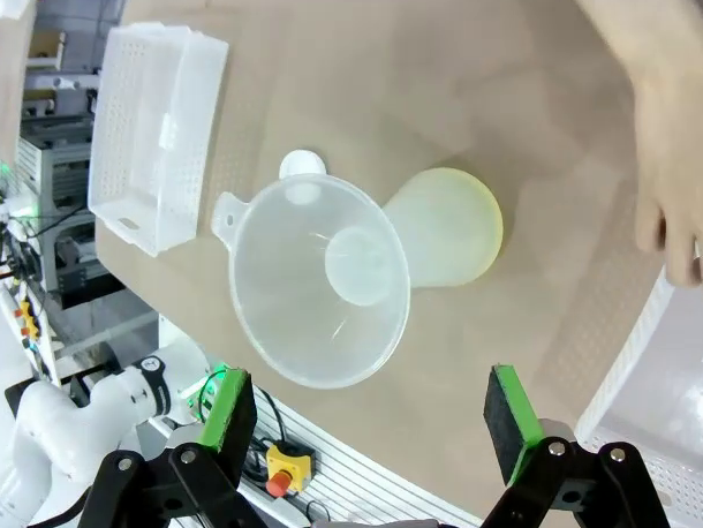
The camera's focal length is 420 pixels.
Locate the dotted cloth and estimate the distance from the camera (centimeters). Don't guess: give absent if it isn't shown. absent
